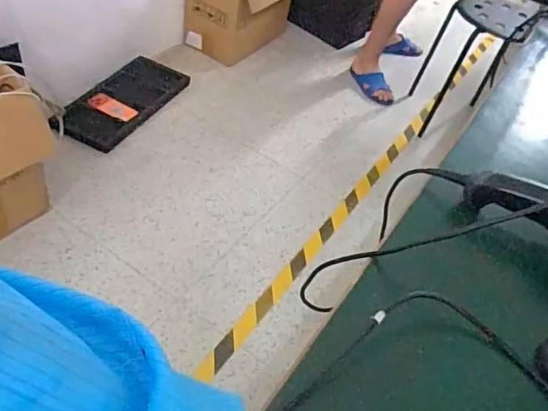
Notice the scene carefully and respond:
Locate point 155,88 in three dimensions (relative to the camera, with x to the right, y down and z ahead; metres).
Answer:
(-0.391, -0.389, 1.700)

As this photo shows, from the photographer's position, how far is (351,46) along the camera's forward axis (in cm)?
208.8

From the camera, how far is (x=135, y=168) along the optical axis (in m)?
1.478

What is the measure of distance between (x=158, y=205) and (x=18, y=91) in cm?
47.5

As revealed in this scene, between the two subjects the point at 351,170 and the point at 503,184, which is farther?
the point at 351,170

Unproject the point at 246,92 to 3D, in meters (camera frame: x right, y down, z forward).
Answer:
(-0.095, -0.395, 1.796)

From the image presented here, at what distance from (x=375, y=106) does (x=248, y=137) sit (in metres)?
0.515

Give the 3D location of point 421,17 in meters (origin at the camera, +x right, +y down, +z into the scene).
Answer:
(0.709, -0.904, 2.461)

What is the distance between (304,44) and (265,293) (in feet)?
3.939

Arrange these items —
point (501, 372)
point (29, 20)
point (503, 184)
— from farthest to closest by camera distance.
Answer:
point (29, 20)
point (503, 184)
point (501, 372)

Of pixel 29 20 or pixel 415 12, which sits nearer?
pixel 29 20

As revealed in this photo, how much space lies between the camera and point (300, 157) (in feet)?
5.376

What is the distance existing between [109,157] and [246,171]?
400 millimetres

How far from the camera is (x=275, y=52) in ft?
6.610

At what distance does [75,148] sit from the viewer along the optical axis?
1473mm

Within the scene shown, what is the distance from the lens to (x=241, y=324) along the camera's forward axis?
1.221 metres

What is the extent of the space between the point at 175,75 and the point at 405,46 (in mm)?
958

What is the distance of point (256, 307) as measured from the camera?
4.116ft

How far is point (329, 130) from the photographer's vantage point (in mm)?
1757

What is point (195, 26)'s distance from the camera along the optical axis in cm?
184.9

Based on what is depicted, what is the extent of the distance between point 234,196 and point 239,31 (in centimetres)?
65.3

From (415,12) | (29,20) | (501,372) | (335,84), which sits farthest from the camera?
(415,12)
